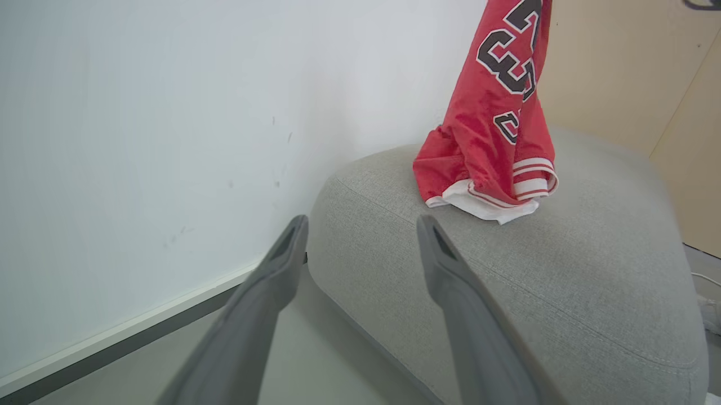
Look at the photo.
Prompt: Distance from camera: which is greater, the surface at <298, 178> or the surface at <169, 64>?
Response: surface at <298, 178>

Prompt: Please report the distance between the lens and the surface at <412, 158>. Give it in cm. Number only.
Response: 50.4

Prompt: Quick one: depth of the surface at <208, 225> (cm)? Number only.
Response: 48.0

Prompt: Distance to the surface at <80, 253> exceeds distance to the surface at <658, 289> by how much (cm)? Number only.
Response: 7.2

